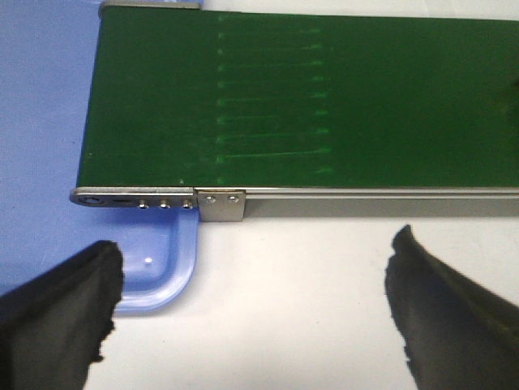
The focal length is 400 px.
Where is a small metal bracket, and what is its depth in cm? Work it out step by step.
Position in the image: (220, 205)
Opposite edges: (199, 205), (244, 205)
Size in pixels = 244 - 199 = 45 px
Physical size ~ 3.3 cm
Distance from the camera = focal length * physical size / size in pixels = 400 * 3.3 / 45 = 29.3 cm
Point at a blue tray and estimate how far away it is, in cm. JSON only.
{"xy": [40, 138], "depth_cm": 33.9}
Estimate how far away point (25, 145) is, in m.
0.336
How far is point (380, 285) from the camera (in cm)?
32.3
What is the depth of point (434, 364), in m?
0.087
